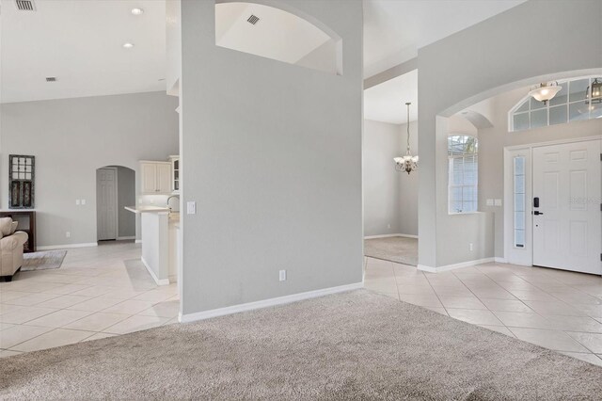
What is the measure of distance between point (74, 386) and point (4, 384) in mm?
474

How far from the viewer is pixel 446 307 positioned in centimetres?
368

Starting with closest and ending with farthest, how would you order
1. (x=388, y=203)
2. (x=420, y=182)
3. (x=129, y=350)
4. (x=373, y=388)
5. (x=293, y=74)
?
(x=373, y=388)
(x=129, y=350)
(x=293, y=74)
(x=420, y=182)
(x=388, y=203)

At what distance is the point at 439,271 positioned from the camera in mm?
5293

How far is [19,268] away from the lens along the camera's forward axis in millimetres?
5500

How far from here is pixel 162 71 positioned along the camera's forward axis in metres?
7.44

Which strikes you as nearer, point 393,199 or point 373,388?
point 373,388

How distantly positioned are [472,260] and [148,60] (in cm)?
721

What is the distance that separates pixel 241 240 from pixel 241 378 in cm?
152

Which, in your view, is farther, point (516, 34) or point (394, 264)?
point (394, 264)

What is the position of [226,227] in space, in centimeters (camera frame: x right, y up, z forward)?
(-76, -27, 342)

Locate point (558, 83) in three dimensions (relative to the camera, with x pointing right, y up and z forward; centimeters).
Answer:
(411, 187, 536)

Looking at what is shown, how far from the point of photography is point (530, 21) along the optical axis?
3.97 m

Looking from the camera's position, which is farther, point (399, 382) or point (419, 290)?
point (419, 290)

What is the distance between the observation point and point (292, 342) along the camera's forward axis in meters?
2.77

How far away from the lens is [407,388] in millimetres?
2102

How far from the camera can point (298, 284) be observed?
154 inches

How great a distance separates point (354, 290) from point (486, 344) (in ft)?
5.84

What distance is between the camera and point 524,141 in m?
5.79

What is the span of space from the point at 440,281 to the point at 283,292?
2.37 meters

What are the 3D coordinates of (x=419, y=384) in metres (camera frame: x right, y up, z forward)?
(0.75, -1.17, 2.14)

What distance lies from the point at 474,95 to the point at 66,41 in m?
6.30

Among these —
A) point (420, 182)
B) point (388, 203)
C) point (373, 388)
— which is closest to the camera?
point (373, 388)
